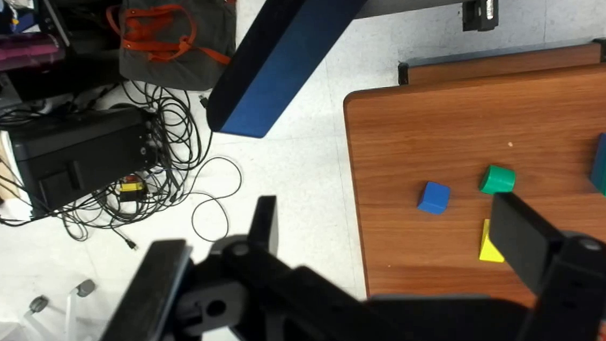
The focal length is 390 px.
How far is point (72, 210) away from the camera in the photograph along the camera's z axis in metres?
1.74

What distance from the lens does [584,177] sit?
0.45 meters

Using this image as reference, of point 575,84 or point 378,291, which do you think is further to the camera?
point 378,291

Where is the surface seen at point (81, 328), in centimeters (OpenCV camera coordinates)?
(-118.0, 84.5, 217.0)

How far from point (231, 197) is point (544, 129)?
1.31m

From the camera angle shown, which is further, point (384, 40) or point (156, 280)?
point (384, 40)

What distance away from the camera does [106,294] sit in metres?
2.02

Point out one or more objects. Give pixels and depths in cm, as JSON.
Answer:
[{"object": "blue block", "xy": [602, 158], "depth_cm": 42.4}]

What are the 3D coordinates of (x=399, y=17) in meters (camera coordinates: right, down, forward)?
(0.297, -0.472, 1.198)

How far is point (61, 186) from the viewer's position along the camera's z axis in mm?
1287

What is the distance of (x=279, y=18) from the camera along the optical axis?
0.713 feet

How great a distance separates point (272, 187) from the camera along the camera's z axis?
1538mm

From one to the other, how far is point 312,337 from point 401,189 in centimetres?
46.1

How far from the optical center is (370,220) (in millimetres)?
554

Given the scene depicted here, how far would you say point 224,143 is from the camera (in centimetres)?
154.4

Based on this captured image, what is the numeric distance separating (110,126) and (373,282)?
1186mm

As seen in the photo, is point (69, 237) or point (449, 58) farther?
point (69, 237)

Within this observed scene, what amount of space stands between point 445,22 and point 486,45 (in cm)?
13.7
